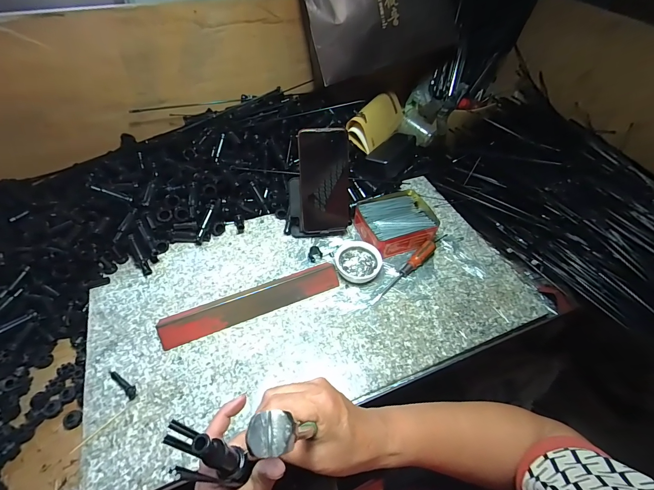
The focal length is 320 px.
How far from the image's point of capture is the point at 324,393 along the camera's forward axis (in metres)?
0.276

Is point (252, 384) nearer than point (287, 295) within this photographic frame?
Yes

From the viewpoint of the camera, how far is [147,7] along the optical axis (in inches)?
20.58

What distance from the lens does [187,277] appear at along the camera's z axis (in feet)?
1.686

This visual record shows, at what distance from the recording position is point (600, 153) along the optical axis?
1.954 ft

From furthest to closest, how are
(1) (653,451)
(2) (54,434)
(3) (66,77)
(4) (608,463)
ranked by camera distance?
(1) (653,451)
(3) (66,77)
(2) (54,434)
(4) (608,463)

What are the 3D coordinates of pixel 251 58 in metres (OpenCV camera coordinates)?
(-0.149, -0.371, 0.639)

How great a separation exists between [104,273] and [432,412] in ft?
1.674

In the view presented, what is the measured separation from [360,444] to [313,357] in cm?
16.9

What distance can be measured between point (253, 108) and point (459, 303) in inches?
20.58

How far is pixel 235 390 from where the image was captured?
1.333 feet

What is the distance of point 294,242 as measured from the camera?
0.568 meters

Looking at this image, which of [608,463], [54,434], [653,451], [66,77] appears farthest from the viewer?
[653,451]

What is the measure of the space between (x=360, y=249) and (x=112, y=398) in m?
0.398

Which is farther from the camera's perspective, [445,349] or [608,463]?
[445,349]

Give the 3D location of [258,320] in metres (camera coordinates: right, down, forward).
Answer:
(-0.100, 0.110, 0.470)

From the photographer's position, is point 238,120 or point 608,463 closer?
point 608,463

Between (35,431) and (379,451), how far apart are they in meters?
0.417

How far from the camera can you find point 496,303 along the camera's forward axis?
0.504m

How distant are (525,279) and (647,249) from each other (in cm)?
17.2

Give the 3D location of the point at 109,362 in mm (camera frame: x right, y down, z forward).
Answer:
(-286, 154, 423)

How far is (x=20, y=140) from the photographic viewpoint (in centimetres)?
59.1

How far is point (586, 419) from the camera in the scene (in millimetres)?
1086
